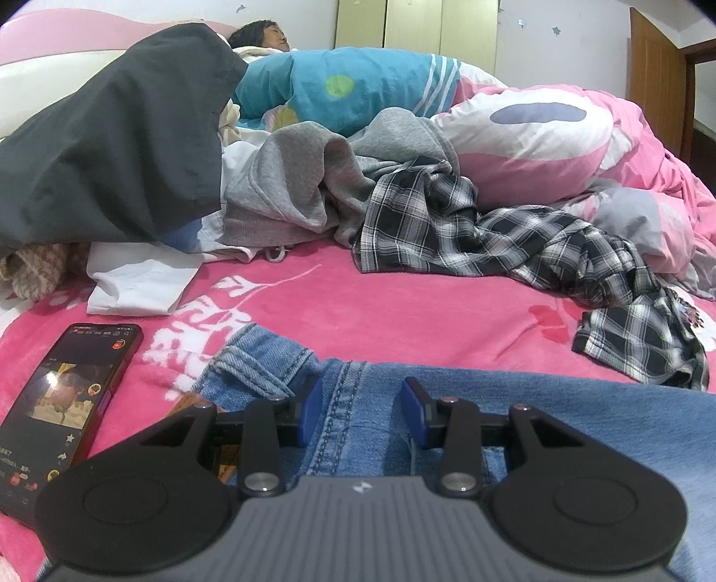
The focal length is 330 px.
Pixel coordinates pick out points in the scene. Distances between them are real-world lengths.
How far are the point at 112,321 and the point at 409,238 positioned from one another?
310mm

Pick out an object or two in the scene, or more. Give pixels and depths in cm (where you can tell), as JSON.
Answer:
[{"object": "black-and-white plaid shirt", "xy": [515, 242], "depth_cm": 36.6}, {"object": "dark jacket", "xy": [111, 143], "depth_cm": 20.2}, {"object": "jeans", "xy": [560, 417]}, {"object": "phone", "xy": [66, 403]}, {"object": "pink bed cover", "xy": [403, 309], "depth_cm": 27.6}, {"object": "pink-and-white quilt", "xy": [560, 134], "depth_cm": 41.6}]

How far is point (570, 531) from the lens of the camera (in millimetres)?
39

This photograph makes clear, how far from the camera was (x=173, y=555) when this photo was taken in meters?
0.036

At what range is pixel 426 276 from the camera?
34.4 cm

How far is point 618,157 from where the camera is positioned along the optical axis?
437 millimetres

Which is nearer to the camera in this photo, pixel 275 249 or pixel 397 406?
pixel 397 406

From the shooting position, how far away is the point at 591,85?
1620 millimetres

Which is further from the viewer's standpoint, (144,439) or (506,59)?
(506,59)

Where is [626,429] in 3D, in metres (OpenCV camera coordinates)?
(0.153, 0.071, 0.136)

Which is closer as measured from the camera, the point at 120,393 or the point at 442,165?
the point at 120,393

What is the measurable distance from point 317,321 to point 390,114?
346 millimetres

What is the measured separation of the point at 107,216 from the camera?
226mm

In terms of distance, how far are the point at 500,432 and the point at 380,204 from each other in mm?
310

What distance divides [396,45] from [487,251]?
201.7 centimetres

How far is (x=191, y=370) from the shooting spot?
18.0 centimetres

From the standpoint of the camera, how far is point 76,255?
9.59 inches

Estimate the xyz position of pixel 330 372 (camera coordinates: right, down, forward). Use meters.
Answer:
(-0.014, 0.031, 0.155)
